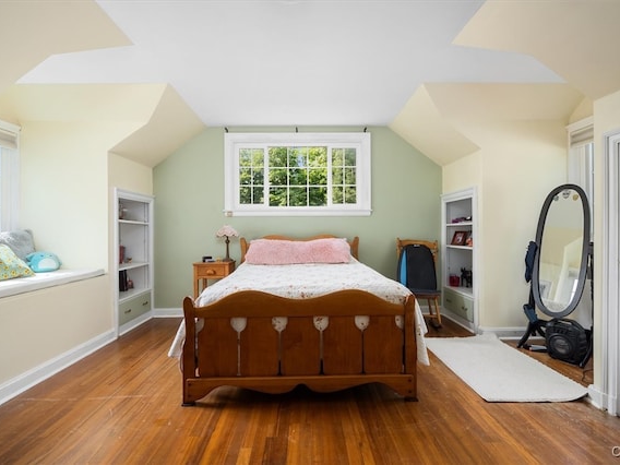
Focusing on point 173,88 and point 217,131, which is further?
point 217,131

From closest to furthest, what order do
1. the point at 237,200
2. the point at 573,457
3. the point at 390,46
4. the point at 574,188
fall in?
the point at 573,457 < the point at 390,46 < the point at 574,188 < the point at 237,200

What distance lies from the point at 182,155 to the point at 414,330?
11.9 ft

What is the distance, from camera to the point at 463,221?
4246 mm

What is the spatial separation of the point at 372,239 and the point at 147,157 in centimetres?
296

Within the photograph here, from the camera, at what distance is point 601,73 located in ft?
6.46

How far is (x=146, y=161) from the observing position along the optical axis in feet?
13.7

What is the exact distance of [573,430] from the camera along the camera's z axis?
1921 millimetres

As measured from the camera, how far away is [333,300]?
86.0 inches

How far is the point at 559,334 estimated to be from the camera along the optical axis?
9.56 ft

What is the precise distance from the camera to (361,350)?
2211 mm

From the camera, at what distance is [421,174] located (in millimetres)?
4574

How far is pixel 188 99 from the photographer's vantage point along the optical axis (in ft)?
11.8

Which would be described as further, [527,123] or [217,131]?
[217,131]

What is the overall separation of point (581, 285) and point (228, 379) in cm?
295

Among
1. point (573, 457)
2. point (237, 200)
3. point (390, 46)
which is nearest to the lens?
point (573, 457)

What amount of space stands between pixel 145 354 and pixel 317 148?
3101 millimetres

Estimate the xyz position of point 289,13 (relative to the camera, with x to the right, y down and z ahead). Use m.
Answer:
(-0.13, -1.37, 2.18)

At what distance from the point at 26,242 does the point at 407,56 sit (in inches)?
151

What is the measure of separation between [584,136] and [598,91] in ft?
5.43

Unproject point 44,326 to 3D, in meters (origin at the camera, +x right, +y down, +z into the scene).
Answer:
(-2.05, 0.73, 2.66)

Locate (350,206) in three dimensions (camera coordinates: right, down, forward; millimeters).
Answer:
(534, -337, 4556)

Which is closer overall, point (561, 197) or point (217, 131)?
point (561, 197)
